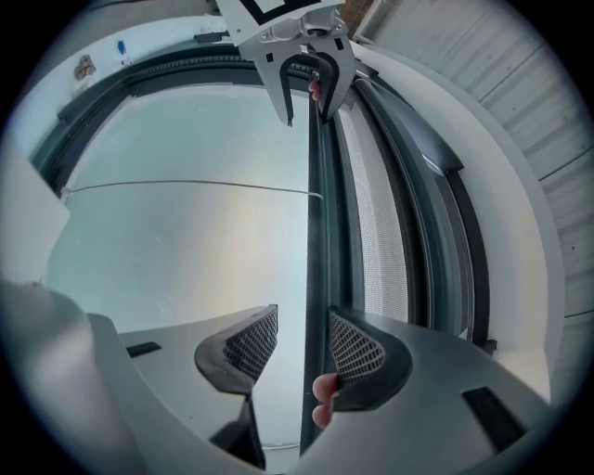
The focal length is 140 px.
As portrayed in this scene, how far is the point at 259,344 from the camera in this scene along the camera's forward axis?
0.276ft

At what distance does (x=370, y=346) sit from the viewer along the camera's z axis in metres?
0.060
